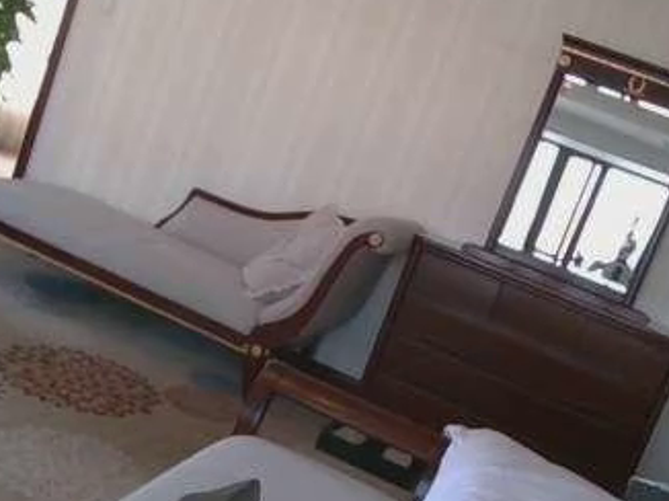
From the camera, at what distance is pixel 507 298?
317.1 centimetres

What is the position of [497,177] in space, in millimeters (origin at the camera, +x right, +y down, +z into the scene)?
(744, -327, 3654)

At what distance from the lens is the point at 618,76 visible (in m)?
3.440

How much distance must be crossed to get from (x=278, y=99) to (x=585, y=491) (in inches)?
109.44

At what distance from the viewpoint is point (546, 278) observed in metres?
3.390

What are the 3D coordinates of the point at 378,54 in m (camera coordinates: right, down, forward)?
(0.213, -0.900, 3.810)

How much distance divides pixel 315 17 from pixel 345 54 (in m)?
0.232

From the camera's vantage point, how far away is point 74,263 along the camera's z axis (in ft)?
11.356

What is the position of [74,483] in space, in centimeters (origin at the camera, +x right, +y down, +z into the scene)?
(-69.8, 63.2, 220.5)

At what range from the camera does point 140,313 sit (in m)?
3.881

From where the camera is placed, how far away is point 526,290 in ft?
10.340

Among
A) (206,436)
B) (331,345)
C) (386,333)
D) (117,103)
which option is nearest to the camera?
(206,436)

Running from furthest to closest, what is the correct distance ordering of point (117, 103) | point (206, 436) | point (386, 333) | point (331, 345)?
1. point (117, 103)
2. point (331, 345)
3. point (386, 333)
4. point (206, 436)

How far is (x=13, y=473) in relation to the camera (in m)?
2.149

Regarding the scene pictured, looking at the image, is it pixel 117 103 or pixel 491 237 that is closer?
pixel 491 237

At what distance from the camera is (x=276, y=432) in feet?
10.099

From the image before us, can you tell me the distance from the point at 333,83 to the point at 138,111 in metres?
1.011

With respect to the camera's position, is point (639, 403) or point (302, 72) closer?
point (639, 403)

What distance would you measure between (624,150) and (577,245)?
0.453 m

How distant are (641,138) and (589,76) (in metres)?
0.348

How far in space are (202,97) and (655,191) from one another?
2.177 meters

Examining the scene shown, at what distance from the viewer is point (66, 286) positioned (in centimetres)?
388.2

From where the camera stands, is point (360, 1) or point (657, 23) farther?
point (360, 1)
